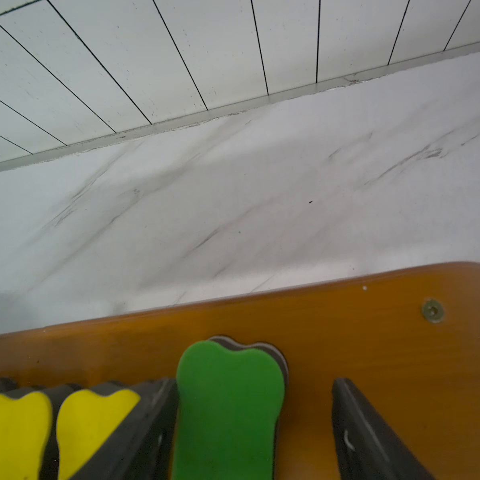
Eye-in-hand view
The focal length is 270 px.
### What's the horizontal offset of the green eraser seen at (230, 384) from the tool tip in this view? Measure in m. Number only. Count right as positive.
-0.008

### Robot, how far up or down in your own frame do you need to shift to line up with the green eraser? Measure in m. Number only. Use signs: + is down.
-0.009

